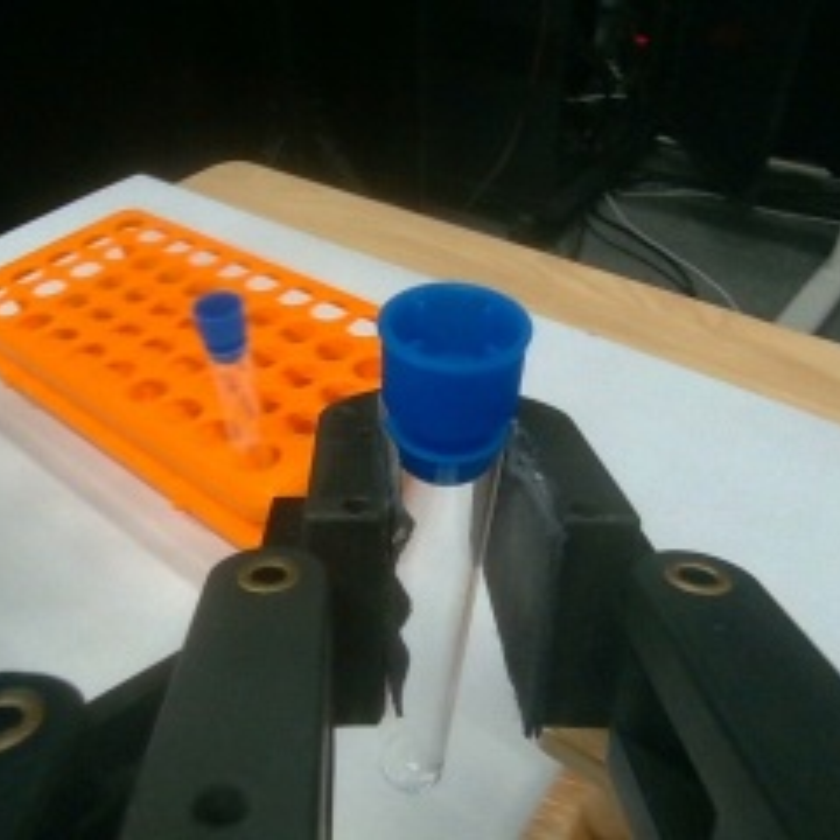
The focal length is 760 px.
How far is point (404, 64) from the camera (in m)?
1.48
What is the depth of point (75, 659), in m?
0.28
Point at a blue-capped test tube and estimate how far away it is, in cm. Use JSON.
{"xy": [222, 306], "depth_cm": 23.6}
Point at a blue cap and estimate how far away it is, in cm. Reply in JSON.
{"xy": [453, 327], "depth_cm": 7.5}
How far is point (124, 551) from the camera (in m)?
0.32
